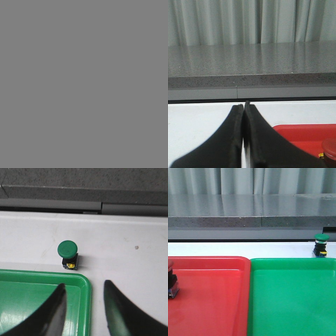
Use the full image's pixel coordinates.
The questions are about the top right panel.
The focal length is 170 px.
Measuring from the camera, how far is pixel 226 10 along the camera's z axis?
104.4cm

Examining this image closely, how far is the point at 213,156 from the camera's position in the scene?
6.3cm

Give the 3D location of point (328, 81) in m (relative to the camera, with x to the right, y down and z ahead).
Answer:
(0.235, -0.008, 0.545)

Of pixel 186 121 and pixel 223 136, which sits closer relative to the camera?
pixel 223 136

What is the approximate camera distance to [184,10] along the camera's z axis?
3.363ft

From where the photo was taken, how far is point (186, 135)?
42.6cm

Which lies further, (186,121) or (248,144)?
(186,121)

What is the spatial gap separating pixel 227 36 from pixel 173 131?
2.631 ft

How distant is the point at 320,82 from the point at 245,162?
0.367m

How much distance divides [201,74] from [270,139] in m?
0.512

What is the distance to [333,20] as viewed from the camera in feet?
3.582

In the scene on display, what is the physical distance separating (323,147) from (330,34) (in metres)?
1.024

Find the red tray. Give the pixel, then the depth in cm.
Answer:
(313,134), 39.2 cm

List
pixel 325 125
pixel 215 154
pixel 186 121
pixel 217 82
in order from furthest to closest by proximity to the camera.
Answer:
pixel 217 82, pixel 186 121, pixel 325 125, pixel 215 154

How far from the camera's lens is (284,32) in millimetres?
1091

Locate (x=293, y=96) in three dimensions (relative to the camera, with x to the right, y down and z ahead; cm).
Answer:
(13.7, 3.9, 57.6)

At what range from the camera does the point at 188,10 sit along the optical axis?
1.035 m

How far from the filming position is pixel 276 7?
1056 millimetres
